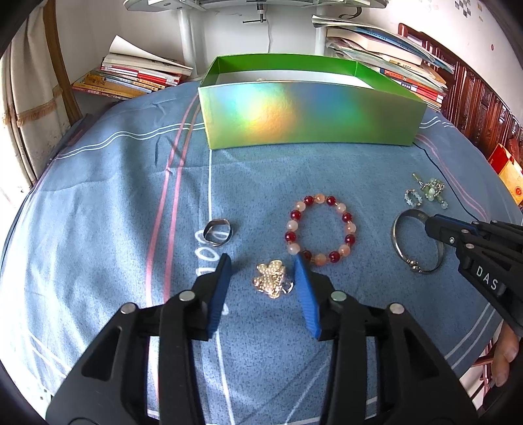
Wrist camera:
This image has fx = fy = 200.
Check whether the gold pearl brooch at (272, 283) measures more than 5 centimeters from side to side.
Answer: no
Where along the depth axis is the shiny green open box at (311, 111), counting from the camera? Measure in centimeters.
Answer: around 18.1 centimeters
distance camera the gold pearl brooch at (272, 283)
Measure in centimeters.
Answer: around 11.6 centimeters
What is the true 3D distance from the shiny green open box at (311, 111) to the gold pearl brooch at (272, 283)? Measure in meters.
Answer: around 0.162 meters
